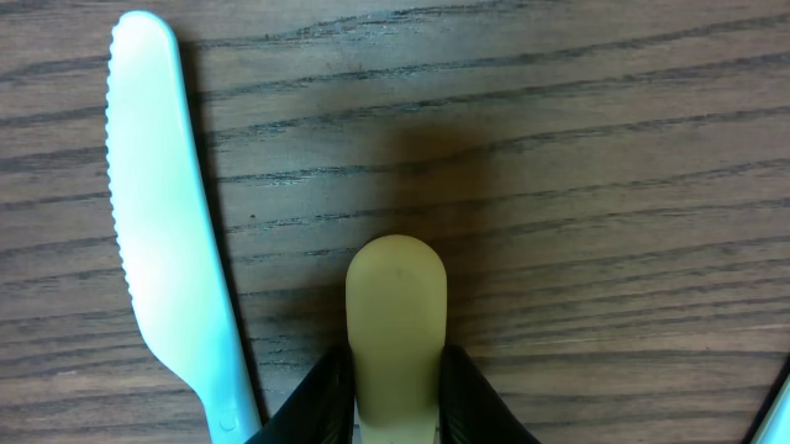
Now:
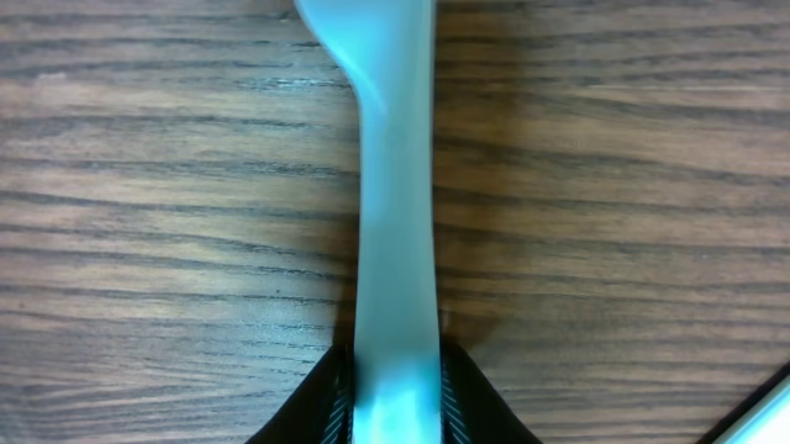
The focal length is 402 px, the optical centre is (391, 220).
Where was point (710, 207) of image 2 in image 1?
[569, 420]
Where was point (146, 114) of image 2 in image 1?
[133, 391]
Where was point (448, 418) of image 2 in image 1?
on the gripper
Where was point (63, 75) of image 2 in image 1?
[75, 372]
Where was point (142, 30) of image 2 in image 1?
[133, 340]
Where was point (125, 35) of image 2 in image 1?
[120, 343]
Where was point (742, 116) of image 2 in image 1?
[570, 358]
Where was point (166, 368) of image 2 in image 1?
out of view
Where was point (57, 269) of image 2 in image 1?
out of view
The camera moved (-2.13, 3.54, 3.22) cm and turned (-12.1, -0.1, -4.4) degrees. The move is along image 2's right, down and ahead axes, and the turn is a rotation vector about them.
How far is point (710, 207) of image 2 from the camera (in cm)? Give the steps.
Same point in image 1: (569, 420)
Lens distortion: small
Without the rotation = (569, 420) rotated by (12.1, 0.1, 4.4) degrees = (544, 335)
Disparity in x = 544 − 710 = -166 px
Pixels from centre = 544 − 391 = 153 px
Depth = (focal length × move right − pixels from centre × move ahead) ÷ disparity = (402 × (-2.13) − 153 × 3.22) ÷ (-166) = (-856.26 − 492.66) ÷ (-166) = -1348.92 ÷ (-166) = 8.1 cm
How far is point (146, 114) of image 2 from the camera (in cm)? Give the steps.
Same point in image 1: (133, 391)
Lens distortion: small
Without the rotation = (133, 391) rotated by (12.1, 0.1, 4.4) degrees = (140, 279)
Disparity in y = 279 − 114 = 165 px
Pixels from centre = 279 − 220 = 59 px
Depth = (focal length × move down − pixels from centre × move ahead) ÷ disparity = (402 × 3.54 − 59 × 3.22) ÷ 165 = (1423.08 − 189.98) ÷ 165 = 1233.1 ÷ 165 = 7.5 cm
